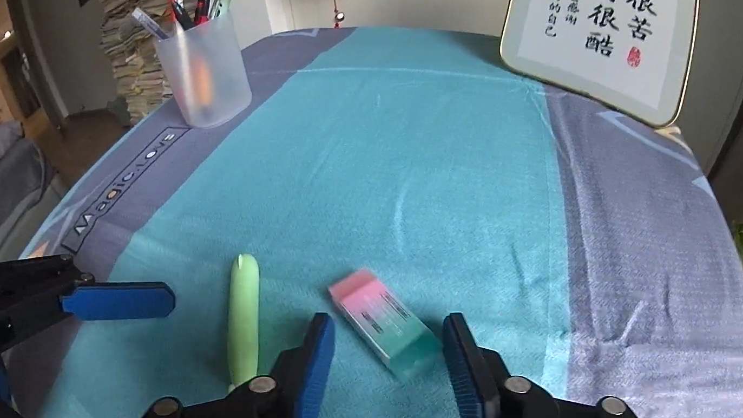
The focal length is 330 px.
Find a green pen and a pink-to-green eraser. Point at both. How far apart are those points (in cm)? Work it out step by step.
Green pen: pixel (244, 315), depth ≈ 12.7 cm
Pink-to-green eraser: pixel (385, 320), depth ≈ 12.4 cm
Gap in the image plane ≈ 5.9 cm
Depth gap = 12.7 − 12.4 = 0.3 cm
Straight-line distance = √(gap in the image plane² + depth gap²) = √(5.9² + 0.3²) = 5.9 cm
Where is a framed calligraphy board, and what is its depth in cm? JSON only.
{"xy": [601, 23], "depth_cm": 21.8}
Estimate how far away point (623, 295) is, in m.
0.13
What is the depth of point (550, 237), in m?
0.15
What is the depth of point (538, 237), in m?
0.15
